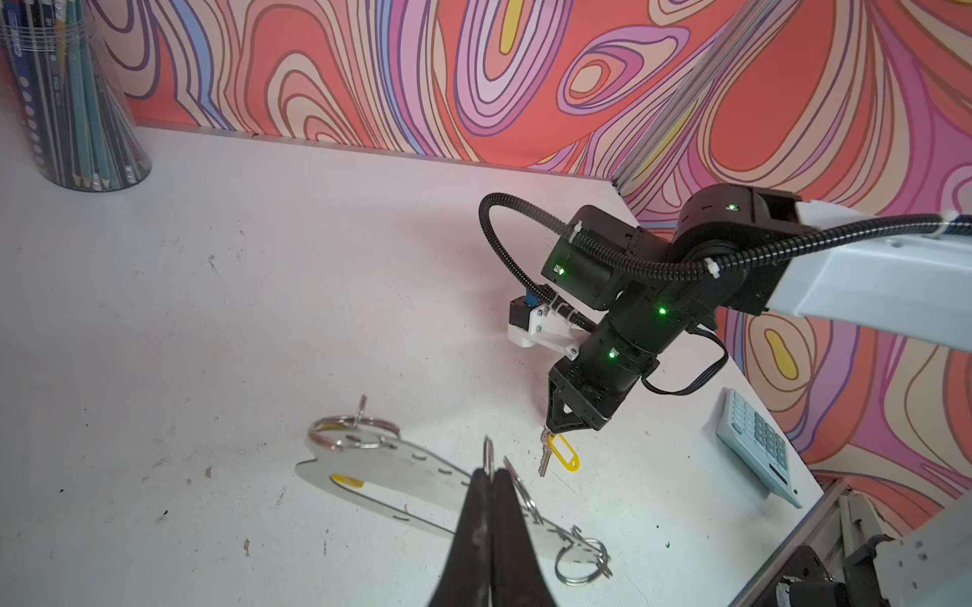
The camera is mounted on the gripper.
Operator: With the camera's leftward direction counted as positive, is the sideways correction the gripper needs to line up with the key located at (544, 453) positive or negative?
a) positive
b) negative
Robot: b)
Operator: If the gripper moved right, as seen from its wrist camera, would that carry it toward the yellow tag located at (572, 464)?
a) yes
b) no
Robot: a)
